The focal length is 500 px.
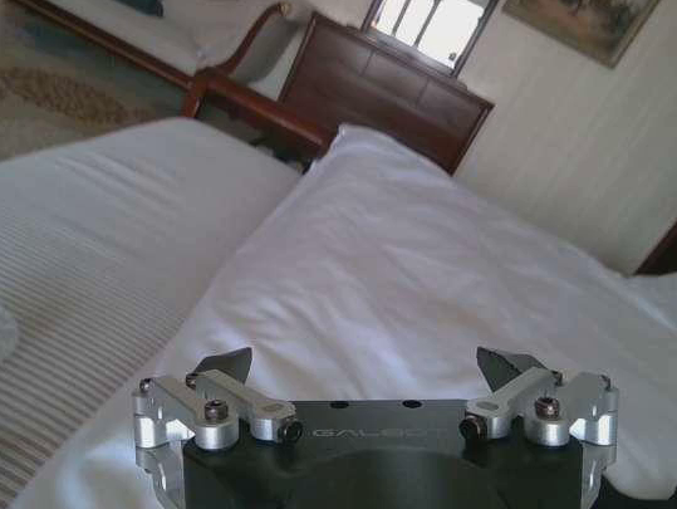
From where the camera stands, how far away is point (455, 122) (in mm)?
2853

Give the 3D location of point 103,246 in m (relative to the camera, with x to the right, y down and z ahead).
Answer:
(-0.343, -0.011, 0.724)

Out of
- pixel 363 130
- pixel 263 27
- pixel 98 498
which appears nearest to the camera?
pixel 98 498

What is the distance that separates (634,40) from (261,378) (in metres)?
3.47

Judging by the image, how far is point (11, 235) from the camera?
657 millimetres

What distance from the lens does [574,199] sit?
3342 mm

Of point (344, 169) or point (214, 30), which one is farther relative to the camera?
point (214, 30)

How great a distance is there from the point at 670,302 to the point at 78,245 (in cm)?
156.7

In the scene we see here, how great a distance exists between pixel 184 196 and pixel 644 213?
3.32 m

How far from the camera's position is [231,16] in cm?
286.9

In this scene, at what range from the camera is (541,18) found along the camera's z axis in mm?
2986

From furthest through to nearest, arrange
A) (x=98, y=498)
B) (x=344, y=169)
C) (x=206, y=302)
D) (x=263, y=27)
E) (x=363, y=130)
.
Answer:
(x=263, y=27)
(x=363, y=130)
(x=344, y=169)
(x=206, y=302)
(x=98, y=498)

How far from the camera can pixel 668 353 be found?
3.052 ft

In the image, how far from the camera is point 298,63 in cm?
285.4

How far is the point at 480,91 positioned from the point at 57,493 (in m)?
3.32

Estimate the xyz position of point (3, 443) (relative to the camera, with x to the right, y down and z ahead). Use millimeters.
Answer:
(-284, 159, 421)

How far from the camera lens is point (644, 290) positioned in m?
1.54

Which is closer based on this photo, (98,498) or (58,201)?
(98,498)

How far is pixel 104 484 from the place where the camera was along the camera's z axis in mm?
286

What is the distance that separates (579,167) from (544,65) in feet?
2.32

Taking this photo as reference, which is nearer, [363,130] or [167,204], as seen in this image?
[167,204]

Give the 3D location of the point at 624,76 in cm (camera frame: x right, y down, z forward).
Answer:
(178.3, -111.1, 303.9)

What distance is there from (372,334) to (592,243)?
3396 millimetres
